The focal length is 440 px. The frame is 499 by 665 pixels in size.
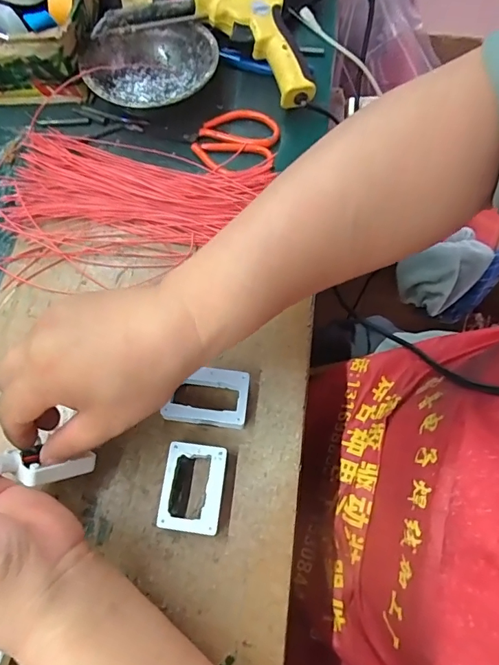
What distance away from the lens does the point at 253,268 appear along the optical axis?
0.794ft

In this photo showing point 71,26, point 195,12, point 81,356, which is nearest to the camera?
point 81,356

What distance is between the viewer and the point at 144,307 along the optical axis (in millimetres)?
242

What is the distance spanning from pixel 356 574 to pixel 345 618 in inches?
1.36

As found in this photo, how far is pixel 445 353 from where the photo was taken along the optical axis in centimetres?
42.0

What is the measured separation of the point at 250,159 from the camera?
0.427 metres

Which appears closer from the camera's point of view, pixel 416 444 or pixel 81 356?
pixel 81 356

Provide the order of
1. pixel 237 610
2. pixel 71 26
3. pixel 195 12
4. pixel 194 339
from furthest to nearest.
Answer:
1. pixel 195 12
2. pixel 71 26
3. pixel 237 610
4. pixel 194 339

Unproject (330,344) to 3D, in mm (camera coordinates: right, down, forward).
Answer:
(84, 13, 468)

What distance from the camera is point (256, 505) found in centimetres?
29.8

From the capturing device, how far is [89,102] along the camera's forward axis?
44.7 cm

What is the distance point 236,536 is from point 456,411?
0.177 metres

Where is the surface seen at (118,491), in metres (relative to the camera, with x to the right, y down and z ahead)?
(-0.092, 0.111, 0.296)

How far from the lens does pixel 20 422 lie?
234 millimetres

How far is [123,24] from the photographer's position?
420 millimetres

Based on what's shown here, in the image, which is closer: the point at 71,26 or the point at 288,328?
the point at 288,328

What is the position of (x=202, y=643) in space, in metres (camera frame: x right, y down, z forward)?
(-0.029, 0.193, 0.261)

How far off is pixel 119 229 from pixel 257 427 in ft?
0.686

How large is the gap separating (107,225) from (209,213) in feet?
0.295

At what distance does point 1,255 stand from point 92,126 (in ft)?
0.530

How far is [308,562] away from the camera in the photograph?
1.248ft

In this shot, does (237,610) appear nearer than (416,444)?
Yes

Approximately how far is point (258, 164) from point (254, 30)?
0.451 ft
